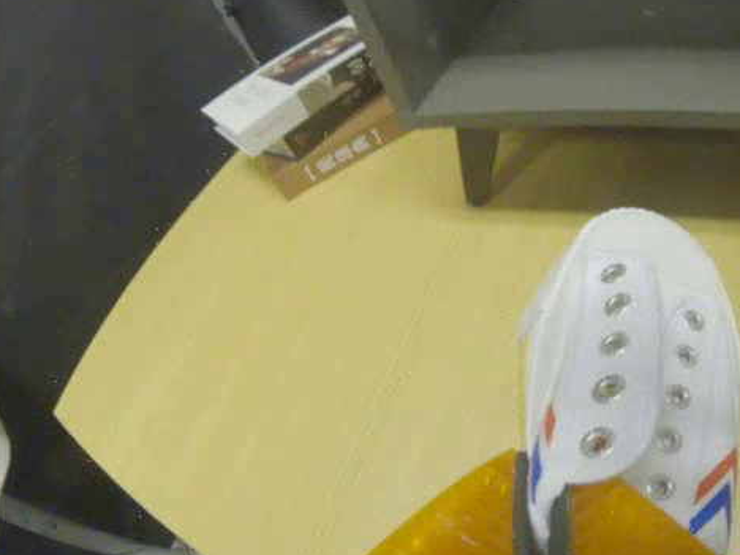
Which is the closer of the two, the spot at pixel (489, 5) or the grey shoe cabinet seen at (663, 89)? -> the grey shoe cabinet seen at (663, 89)
When you look at this picture and think about how far things are from the camera, which would you say is nearer, the yellow mat seen at (323, 383) or the spot at pixel (179, 309)? -> the yellow mat seen at (323, 383)
Which is farther away in this picture, the spot at pixel (544, 168) or the spot at pixel (249, 184)? -> the spot at pixel (249, 184)
